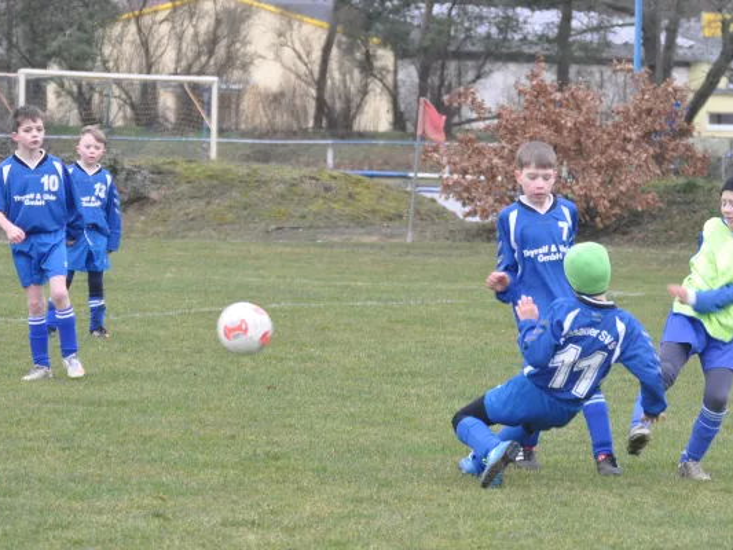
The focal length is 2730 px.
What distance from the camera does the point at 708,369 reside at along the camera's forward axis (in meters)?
13.5

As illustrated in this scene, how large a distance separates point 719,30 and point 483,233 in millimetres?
14886

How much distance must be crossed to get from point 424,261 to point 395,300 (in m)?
10.5

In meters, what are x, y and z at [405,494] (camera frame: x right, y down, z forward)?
(0.17, 0.99, 12.29)

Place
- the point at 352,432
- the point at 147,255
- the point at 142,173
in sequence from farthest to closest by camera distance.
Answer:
the point at 142,173
the point at 147,255
the point at 352,432

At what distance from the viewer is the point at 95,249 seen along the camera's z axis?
24571 mm

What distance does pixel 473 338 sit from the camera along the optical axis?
24.4 meters

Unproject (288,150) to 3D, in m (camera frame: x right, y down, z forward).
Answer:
(-2.14, -3.40, 74.57)

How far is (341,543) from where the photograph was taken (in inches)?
414

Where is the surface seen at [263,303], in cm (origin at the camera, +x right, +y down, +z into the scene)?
(-110, 30, 2913)

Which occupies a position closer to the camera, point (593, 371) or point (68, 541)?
point (68, 541)

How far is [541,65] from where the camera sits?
150 ft

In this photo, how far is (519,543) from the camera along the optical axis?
10592 millimetres

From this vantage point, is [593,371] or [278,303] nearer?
[593,371]

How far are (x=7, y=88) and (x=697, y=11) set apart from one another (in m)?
15.0

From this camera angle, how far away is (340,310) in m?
28.1

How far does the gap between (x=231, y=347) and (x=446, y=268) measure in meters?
22.0

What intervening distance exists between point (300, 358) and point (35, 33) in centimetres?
5841

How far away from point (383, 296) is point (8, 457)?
57.8ft

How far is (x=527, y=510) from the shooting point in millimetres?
11740

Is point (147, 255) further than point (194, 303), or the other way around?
point (147, 255)

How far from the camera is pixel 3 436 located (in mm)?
14663

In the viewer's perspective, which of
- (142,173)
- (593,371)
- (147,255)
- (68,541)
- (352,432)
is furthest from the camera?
(142,173)
